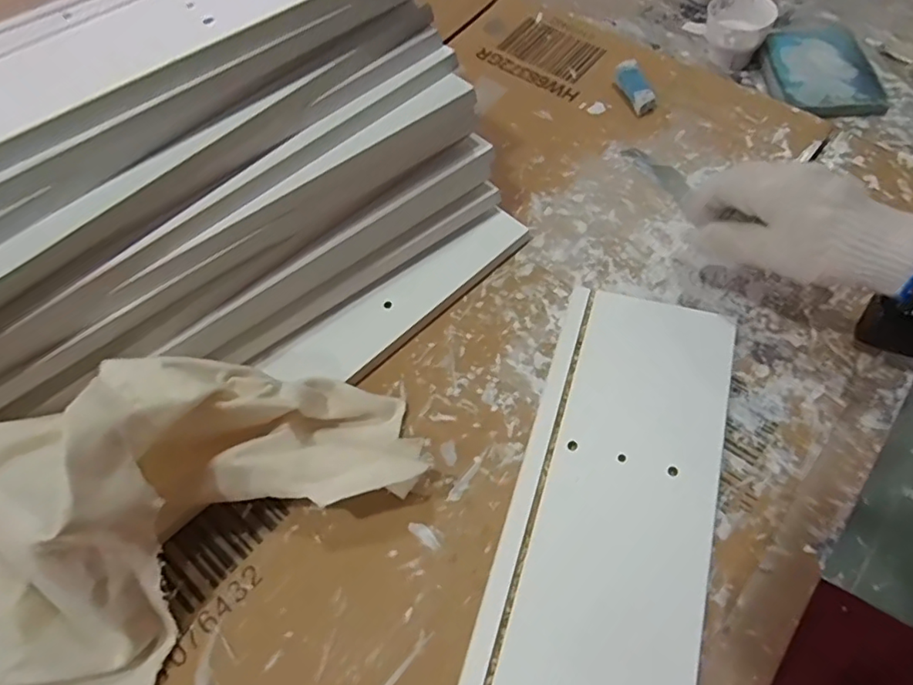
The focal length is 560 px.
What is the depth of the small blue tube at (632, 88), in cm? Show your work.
Opposite edges: (620, 63), (649, 112)
True size ≈ 5.5 cm
Size in the image = √((649 - 620)² + (112 - 63)²) = 57 px
Depth = focal length × true size / size in the image = 560 × 5.5 / 57 = 54.0 cm
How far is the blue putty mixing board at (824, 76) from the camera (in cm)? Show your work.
Opposite edges: (762, 73), (876, 73)
True size ≈ 11.1 cm
Size in the image = 876 - 762 = 114 px
Depth = focal length × true size / size in the image = 560 × 11.1 / 114 = 54.5 cm
